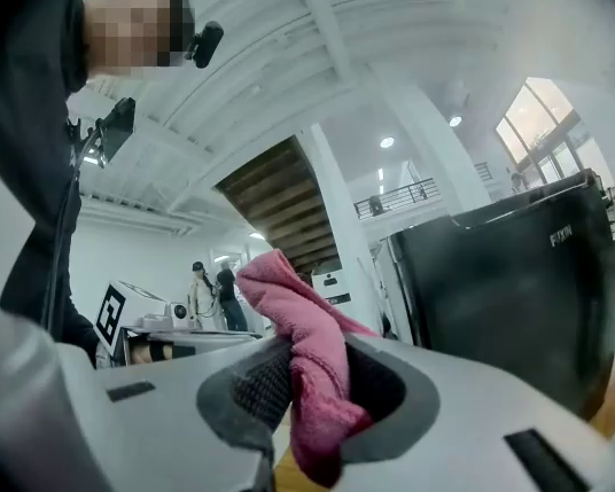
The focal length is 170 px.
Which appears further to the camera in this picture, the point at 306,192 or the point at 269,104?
the point at 306,192

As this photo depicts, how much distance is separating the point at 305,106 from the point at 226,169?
43.82 inches

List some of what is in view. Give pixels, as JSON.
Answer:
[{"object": "pink cloth", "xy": [295, 328]}, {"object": "fridge", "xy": [513, 293]}]

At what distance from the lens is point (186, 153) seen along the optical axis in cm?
148.4

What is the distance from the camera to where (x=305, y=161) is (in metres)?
2.060

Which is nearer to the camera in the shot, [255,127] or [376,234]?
[255,127]

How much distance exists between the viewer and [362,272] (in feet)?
4.551

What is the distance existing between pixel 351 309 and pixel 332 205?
1196 mm

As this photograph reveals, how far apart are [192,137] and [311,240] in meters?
2.256

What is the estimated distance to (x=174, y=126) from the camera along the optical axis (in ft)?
4.262

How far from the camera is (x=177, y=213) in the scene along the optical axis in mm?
2233

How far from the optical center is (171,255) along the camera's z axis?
2.525 meters

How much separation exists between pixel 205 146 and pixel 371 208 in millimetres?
6257

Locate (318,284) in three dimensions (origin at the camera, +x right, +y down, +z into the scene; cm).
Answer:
(13.1, 47.8, 208.9)

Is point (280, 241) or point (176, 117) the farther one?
point (280, 241)

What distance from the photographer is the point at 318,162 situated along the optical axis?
1469 mm

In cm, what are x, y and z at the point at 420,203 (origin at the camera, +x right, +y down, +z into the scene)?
(422.3, -161.8, 570.4)

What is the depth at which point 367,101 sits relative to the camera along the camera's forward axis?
1312 millimetres
